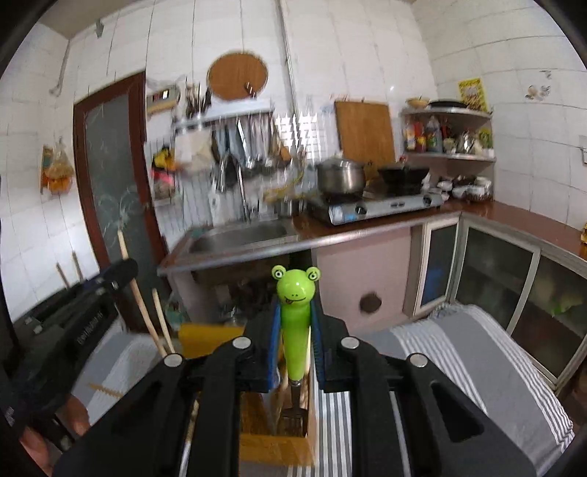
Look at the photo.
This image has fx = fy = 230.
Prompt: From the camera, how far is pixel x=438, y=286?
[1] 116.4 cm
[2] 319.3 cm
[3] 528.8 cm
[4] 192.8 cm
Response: 1

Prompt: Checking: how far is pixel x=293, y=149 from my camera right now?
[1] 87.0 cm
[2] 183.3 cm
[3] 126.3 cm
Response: 3

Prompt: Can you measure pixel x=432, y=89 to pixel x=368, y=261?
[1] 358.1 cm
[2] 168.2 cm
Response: 2

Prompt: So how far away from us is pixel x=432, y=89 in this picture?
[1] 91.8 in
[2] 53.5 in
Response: 2

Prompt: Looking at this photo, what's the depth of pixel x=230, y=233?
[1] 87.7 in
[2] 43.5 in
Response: 2

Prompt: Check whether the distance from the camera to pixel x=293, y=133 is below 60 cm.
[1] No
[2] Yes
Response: 1

